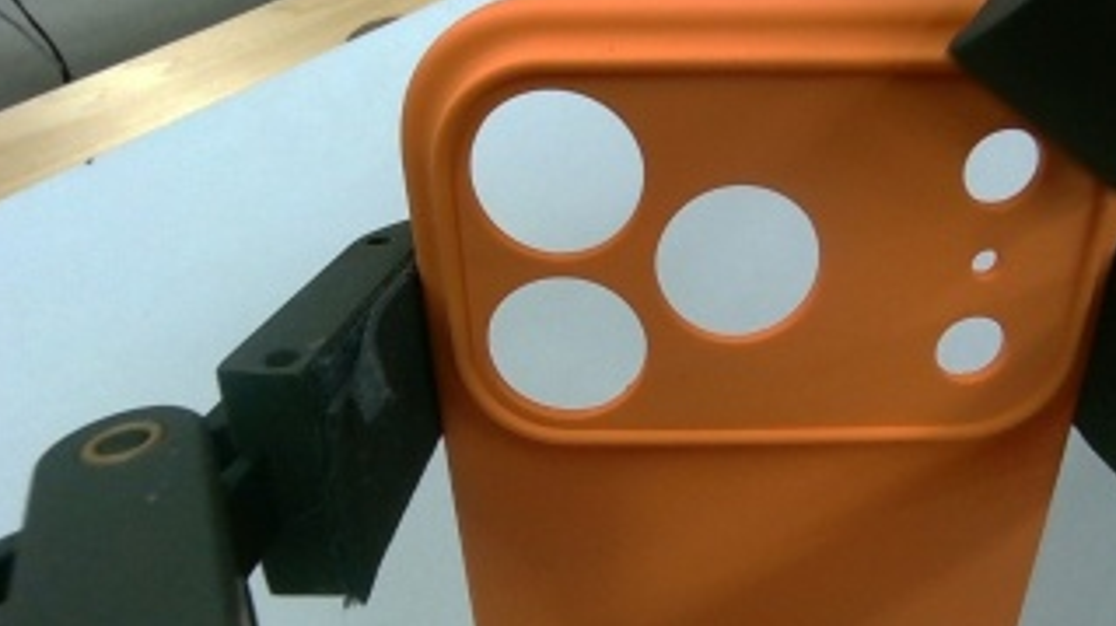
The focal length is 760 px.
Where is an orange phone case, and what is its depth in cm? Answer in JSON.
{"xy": [771, 515], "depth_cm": 9.5}
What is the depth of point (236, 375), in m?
0.066
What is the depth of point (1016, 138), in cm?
32.5
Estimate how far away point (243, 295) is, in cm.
26.0
